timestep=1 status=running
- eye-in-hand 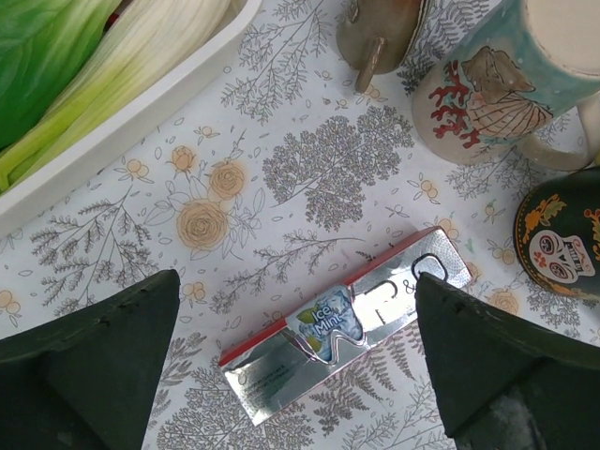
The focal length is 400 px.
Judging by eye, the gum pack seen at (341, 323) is 27.9 cm from the camera.
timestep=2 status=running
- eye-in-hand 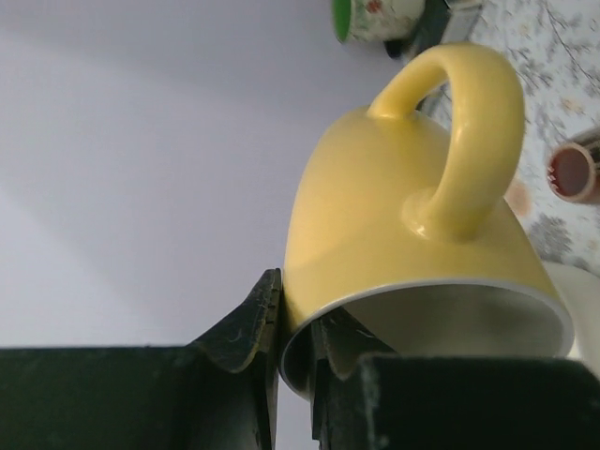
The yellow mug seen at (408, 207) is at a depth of 9.6 cm.
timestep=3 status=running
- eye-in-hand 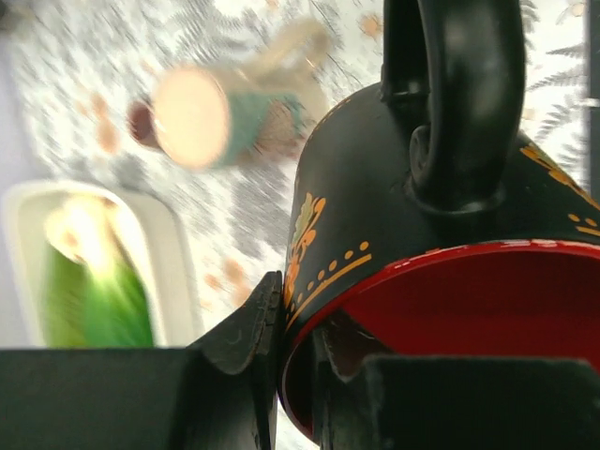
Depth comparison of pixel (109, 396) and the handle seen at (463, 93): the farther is the handle seen at (463, 93).
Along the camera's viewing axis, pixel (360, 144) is 13.1 cm out.
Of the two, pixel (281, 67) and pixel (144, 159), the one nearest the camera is pixel (281, 67).
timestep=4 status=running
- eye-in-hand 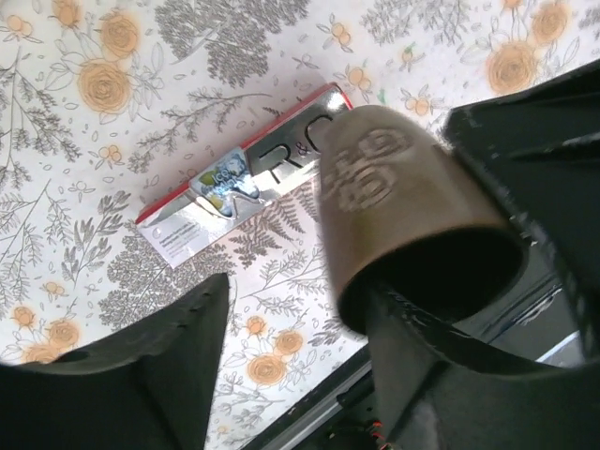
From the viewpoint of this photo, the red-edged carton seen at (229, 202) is 31.1 cm away.
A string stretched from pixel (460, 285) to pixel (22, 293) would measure 39.0 cm.
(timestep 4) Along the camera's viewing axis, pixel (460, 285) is 15.3 cm out.
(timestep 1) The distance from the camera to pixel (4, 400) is 6.2 cm.
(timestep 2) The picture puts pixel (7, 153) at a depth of 55.1 cm.
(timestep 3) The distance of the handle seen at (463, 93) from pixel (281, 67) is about 27.0 cm.
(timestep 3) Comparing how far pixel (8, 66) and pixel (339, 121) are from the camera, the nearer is pixel (339, 121).
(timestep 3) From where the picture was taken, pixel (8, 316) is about 60.4 cm away.
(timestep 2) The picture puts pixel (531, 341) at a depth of 11.9 cm.
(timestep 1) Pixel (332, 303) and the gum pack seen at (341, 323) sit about 1.5 cm from each other.
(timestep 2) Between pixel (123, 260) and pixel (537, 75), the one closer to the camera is pixel (537, 75).
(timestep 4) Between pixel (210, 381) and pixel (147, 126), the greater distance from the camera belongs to pixel (147, 126).
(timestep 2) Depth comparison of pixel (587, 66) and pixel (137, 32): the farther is pixel (137, 32).
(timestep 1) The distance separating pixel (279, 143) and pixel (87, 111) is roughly 14.5 cm.
